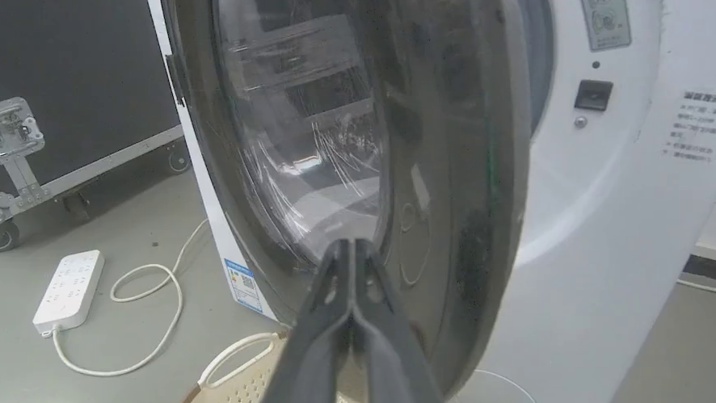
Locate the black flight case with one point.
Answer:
(28, 38)
